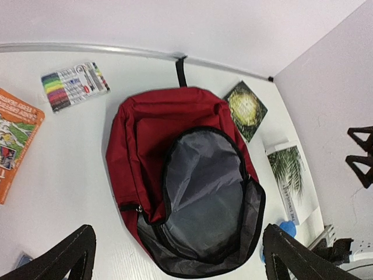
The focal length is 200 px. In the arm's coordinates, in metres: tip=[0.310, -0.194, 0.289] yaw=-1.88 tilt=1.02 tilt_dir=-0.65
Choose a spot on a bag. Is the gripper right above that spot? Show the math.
Bag: pixel (146, 134)
Spot straight below the gripper: (106, 229)
Error right in the picture: about 0.045 m
Error up in the picture: about 0.176 m
Picture right, in the arm's axes = (cos(yaw), sin(yaw)) = (cos(-1.88), sin(-1.88)) = (-0.304, -0.953)
Picture up, in the arm's axes = (-sin(yaw), cos(yaw)) = (0.953, -0.304)
Move = error right * picture right + error up * picture up = 0.045 * (-0.304, -0.953) + 0.176 * (0.953, -0.304) = (0.154, -0.096) m
Target = tip + move = (0.310, -0.194) + (0.154, -0.096) = (0.464, -0.290) m
Distance to move = sqrt(0.154^2 + (-0.096)^2) = 0.181 m
Lined up (within 0.02 m)? 0.181 >= 0.02, so no
